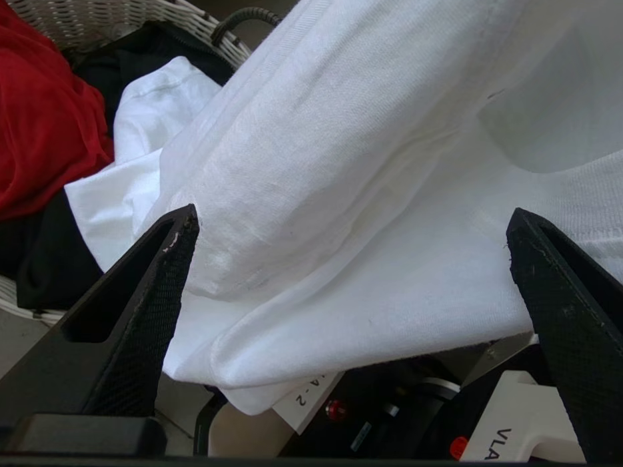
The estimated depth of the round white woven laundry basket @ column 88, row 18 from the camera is 504 millimeters.
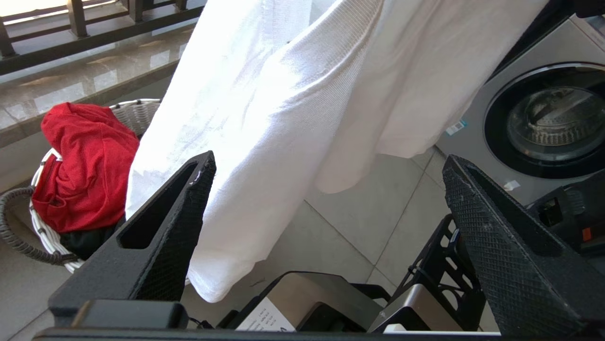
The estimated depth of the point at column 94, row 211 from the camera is 478 millimeters.
